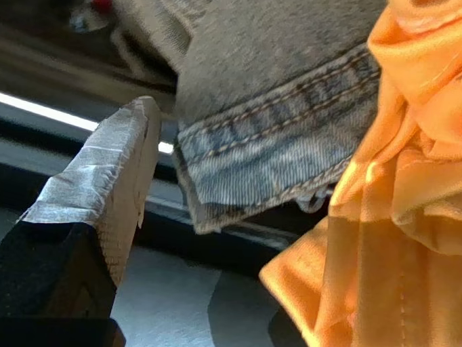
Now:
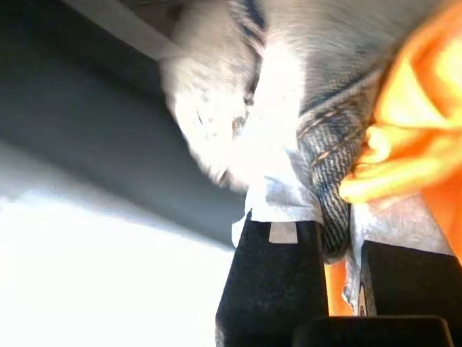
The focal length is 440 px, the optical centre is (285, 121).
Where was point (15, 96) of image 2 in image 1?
out of view
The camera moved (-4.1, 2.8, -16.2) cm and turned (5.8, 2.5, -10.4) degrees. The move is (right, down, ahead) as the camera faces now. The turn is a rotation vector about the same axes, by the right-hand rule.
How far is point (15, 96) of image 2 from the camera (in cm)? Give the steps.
In image 1: out of view, so can't triangulate
Estimated depth ≈ 23.3 cm
